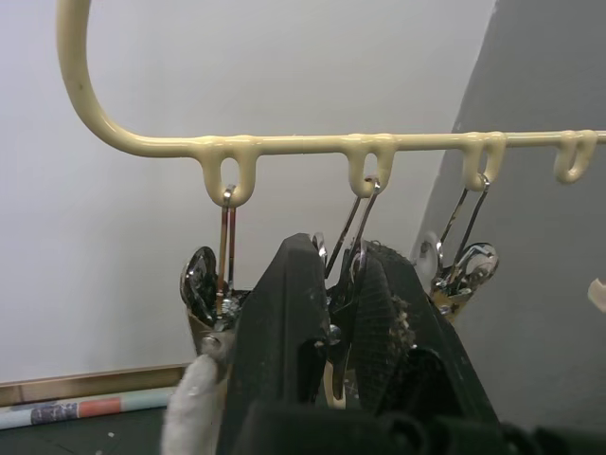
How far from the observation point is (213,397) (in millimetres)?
83

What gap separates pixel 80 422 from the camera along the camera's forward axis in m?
0.875

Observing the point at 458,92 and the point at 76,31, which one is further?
the point at 458,92

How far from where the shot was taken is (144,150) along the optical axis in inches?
3.56

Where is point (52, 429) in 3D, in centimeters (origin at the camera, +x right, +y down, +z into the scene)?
(-58.0, 47.4, 85.9)

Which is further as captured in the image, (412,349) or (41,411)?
(41,411)

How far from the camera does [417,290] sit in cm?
7.4

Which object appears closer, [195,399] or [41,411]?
[195,399]

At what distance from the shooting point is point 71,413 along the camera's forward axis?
87.2cm

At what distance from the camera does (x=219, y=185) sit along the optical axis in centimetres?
9.8

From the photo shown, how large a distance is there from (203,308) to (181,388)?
0.076 feet

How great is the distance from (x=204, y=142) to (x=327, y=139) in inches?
1.24

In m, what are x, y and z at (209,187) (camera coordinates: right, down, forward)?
(-0.024, -0.011, 0.100)

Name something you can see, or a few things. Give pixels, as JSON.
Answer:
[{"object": "metal clip", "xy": [333, 334]}]

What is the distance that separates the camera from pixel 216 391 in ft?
0.276

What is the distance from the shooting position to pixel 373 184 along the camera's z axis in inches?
3.74

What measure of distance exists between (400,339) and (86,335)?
94.5 centimetres

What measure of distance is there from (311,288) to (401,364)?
0.022m
